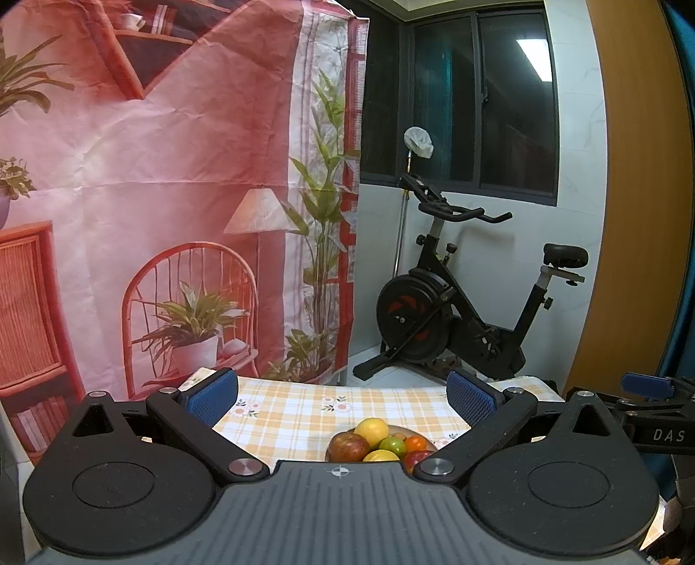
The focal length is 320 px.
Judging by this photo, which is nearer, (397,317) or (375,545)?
(375,545)

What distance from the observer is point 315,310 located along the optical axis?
1.149m

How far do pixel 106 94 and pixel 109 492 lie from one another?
71.4 centimetres

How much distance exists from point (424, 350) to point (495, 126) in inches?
51.94

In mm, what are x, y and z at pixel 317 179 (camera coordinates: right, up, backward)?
(-78, 372, -1008)

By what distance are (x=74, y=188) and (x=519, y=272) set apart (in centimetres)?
174.2

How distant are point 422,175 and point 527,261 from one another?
0.876m

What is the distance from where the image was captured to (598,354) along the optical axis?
2.540 ft

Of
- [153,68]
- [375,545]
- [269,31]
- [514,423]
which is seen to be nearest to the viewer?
[375,545]

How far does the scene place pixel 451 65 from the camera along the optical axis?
1599mm

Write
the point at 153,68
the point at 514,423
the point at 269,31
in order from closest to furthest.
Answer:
1. the point at 514,423
2. the point at 153,68
3. the point at 269,31

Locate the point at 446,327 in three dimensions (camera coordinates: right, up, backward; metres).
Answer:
(0.510, -0.161, -1.520)

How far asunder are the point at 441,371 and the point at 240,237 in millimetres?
1291

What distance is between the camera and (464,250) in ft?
5.545

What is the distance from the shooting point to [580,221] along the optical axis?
3.917ft

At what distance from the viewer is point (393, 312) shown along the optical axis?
5.709 ft

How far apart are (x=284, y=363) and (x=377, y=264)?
0.979 metres

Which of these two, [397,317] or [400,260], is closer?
[397,317]

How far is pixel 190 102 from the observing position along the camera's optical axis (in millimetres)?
585

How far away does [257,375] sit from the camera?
3.216 ft

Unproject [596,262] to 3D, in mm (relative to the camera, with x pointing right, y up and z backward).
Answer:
(1186, 149, -1162)

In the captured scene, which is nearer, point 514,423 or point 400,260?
point 514,423

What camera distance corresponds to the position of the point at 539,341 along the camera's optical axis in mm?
1427
